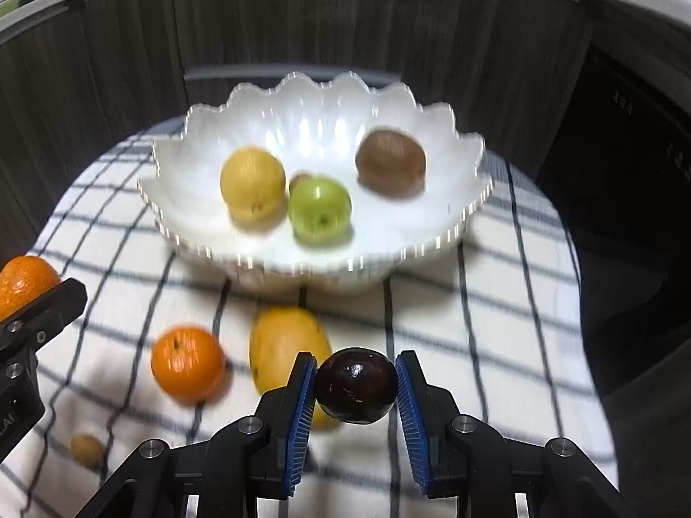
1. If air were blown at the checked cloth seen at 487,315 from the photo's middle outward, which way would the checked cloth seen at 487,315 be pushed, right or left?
Right.
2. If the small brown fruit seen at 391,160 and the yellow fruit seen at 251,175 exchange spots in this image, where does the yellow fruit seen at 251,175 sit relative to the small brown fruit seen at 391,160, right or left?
Right.
